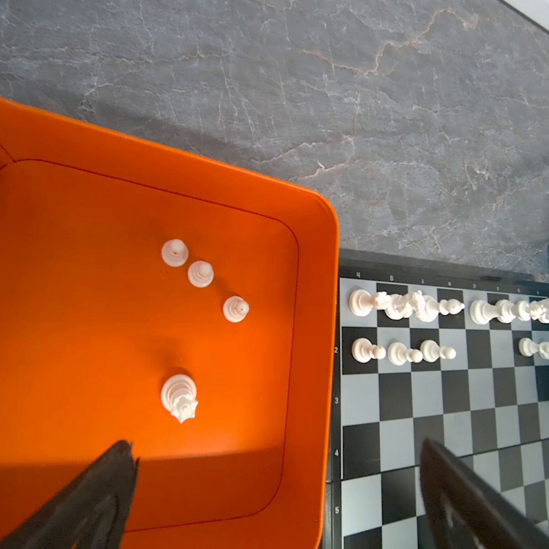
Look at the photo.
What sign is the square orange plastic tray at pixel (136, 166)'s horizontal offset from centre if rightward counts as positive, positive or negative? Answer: Negative.
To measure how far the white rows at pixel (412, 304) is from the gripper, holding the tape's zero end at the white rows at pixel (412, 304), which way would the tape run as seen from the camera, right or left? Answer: Left.
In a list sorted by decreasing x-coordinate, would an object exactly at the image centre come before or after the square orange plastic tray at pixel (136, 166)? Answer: Before.
